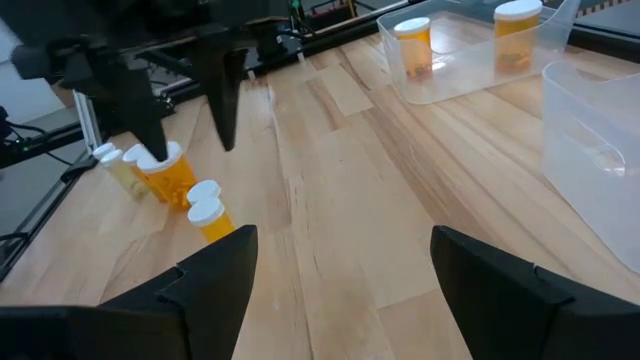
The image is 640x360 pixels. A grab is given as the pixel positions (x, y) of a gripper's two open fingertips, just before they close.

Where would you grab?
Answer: [[192, 235], [246, 212]]

